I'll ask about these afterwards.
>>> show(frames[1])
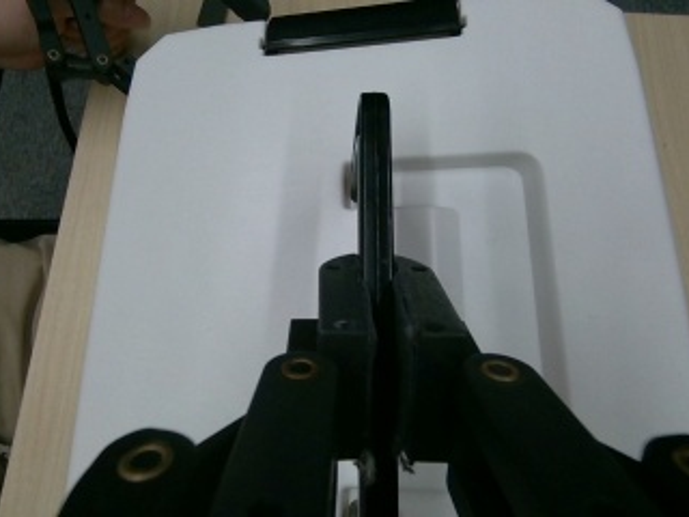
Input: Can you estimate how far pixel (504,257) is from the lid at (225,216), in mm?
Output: 93 mm
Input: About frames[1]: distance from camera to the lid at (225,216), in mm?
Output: 161 mm
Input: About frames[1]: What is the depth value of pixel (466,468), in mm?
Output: 71 mm
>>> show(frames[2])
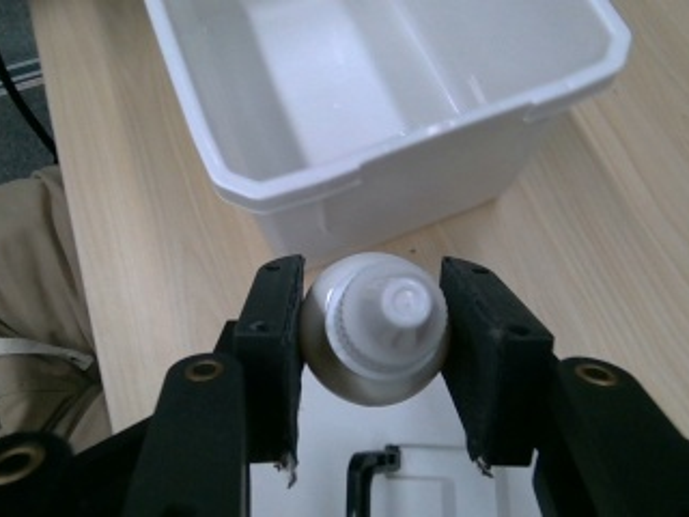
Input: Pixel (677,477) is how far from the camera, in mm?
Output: 52 mm
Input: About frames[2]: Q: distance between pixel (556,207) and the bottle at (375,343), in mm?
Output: 272 mm
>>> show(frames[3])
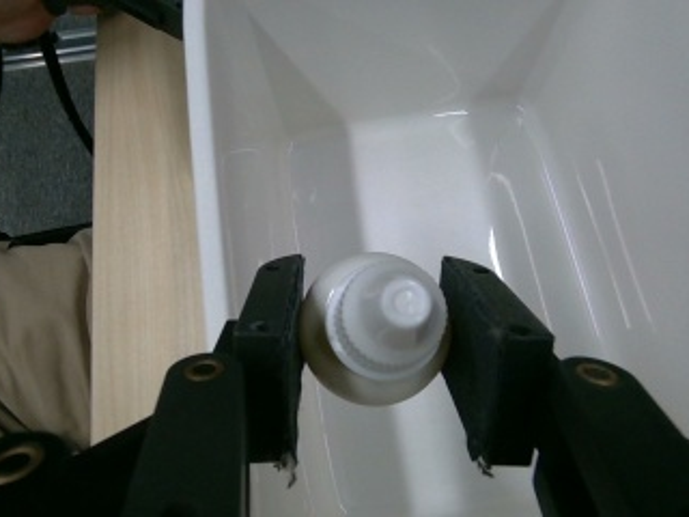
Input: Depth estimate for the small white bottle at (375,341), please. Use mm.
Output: 83 mm
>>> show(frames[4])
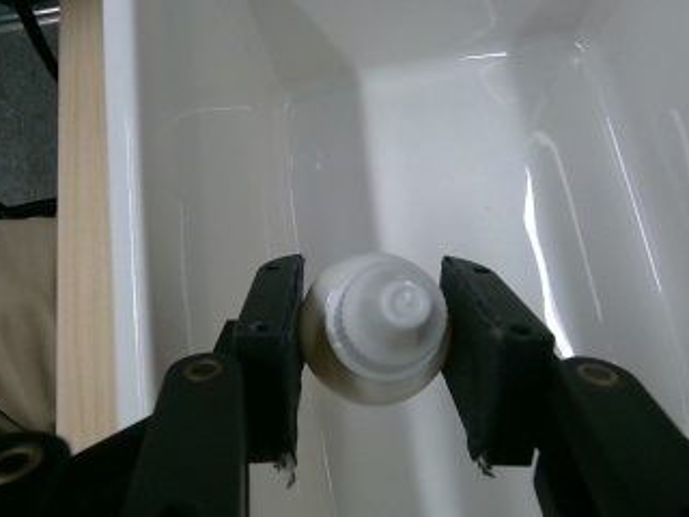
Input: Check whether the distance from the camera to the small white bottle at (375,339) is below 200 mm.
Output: Yes
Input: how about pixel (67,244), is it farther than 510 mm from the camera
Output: No
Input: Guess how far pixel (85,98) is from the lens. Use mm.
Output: 249 mm
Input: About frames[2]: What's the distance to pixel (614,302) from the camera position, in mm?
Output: 293 mm
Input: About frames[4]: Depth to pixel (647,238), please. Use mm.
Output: 204 mm
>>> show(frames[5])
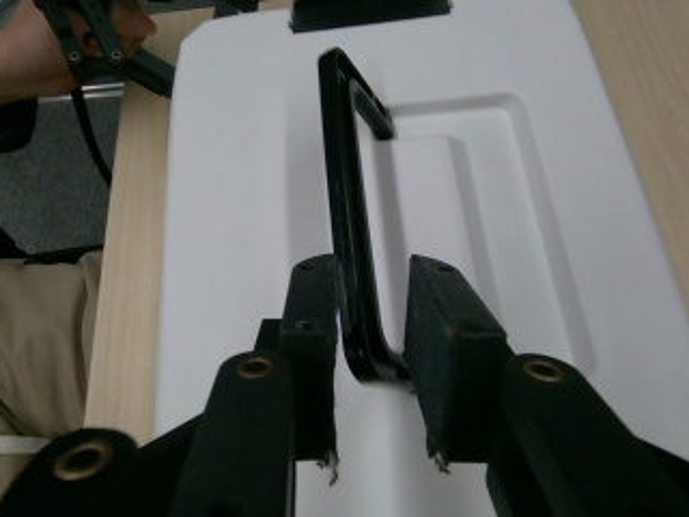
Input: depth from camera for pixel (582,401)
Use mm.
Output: 64 mm
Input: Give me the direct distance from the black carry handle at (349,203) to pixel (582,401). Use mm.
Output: 77 mm
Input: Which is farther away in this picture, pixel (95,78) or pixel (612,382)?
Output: Pixel (95,78)
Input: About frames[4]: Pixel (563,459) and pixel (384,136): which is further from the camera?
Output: Pixel (384,136)
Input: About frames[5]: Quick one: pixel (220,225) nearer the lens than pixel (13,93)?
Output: Yes
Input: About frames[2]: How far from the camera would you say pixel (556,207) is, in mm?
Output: 314 mm
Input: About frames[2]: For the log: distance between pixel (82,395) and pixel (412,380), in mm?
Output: 395 mm
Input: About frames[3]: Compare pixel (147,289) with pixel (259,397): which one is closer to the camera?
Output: Pixel (259,397)
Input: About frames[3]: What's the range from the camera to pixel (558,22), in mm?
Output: 225 mm
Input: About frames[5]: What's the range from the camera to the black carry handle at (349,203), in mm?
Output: 126 mm
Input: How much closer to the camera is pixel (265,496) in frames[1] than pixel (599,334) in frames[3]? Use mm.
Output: 197 mm
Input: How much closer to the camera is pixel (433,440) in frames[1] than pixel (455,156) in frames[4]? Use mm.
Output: 142 mm
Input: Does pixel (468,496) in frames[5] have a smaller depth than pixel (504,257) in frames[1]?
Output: Yes
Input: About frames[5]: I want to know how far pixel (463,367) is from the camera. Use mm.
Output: 74 mm
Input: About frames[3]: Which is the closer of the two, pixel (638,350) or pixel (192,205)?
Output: Pixel (638,350)
